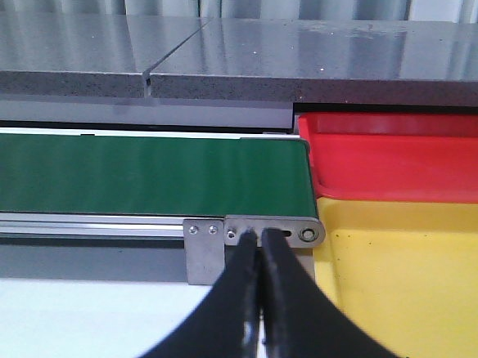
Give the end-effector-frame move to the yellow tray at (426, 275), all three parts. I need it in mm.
Right 144 mm, down 158 mm, forward 202 mm.

